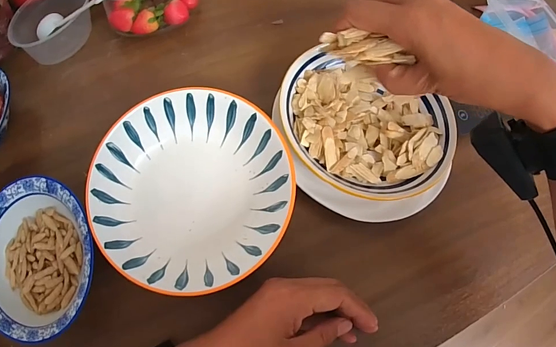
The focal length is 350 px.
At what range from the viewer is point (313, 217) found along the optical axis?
1.059ft

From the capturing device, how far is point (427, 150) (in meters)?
0.322

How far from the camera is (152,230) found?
0.982ft

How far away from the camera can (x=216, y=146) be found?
335 mm

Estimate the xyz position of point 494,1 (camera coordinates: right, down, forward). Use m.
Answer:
(0.293, -0.259, 0.385)

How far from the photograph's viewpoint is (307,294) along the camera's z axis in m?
0.241

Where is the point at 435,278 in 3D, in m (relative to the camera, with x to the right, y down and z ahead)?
(0.161, 0.106, 0.322)

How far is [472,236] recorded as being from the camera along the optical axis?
344 mm

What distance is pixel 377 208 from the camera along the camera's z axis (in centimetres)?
32.4

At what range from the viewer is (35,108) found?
1.139 ft

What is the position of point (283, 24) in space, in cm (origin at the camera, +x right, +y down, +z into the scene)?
(0.2, -18.8, 41.4)

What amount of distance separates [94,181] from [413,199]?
29.7 cm

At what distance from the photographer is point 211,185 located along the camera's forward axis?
0.321m
